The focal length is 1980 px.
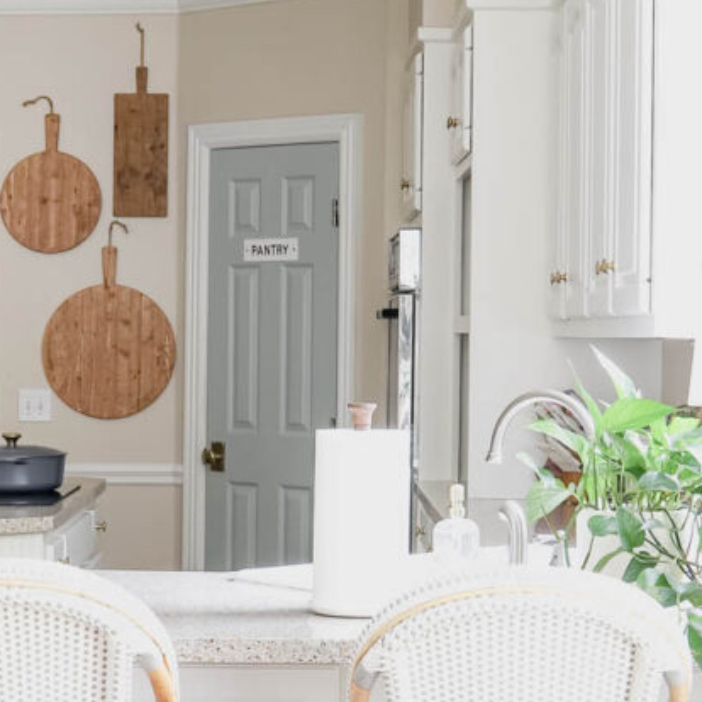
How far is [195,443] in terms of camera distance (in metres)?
6.67

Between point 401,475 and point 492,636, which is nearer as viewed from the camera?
point 492,636

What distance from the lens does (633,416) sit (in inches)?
115

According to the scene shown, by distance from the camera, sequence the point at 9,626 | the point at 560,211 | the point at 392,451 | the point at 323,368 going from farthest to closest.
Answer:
the point at 323,368
the point at 560,211
the point at 392,451
the point at 9,626

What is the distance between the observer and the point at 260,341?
6590 millimetres

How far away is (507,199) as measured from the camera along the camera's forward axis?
4973mm

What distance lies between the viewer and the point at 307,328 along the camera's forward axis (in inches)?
254

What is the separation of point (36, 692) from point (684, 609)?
0.93 meters

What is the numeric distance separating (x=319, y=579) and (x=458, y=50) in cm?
277

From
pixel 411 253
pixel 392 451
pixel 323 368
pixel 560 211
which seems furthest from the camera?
pixel 323 368

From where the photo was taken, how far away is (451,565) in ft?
9.45

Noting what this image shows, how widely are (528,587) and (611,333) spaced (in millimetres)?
1943

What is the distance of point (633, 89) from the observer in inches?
151

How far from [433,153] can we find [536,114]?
65 centimetres

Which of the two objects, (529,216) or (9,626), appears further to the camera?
(529,216)

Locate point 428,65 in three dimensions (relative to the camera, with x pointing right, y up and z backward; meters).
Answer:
(0.21, 0.79, -5.62)

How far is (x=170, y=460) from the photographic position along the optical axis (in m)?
6.74

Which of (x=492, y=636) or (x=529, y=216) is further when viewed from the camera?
(x=529, y=216)

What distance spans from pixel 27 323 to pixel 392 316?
4.80 feet

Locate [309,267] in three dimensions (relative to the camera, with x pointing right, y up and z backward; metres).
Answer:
(-0.14, 0.27, -6.47)

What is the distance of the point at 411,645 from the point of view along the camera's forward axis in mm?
2264

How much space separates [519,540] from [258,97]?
155 inches

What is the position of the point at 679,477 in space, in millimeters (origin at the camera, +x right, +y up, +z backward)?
(485, -188, -2945)
